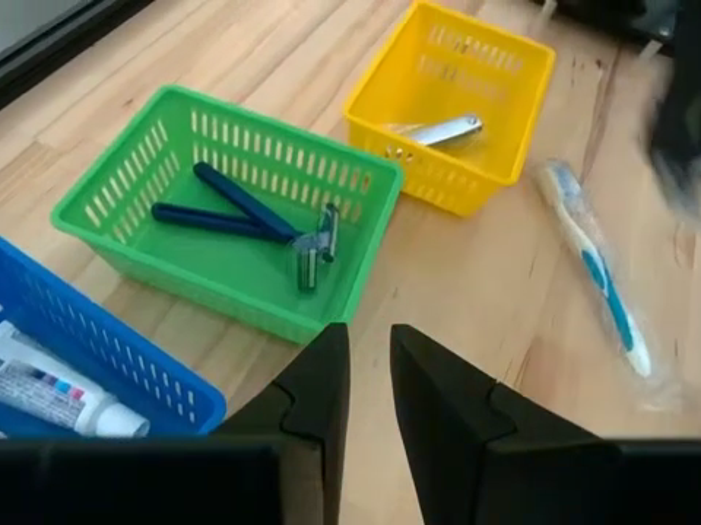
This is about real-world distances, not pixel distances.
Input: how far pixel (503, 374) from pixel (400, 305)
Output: 0.071 m
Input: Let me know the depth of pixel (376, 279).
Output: 0.297 m
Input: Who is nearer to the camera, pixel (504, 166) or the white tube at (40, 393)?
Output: the white tube at (40, 393)
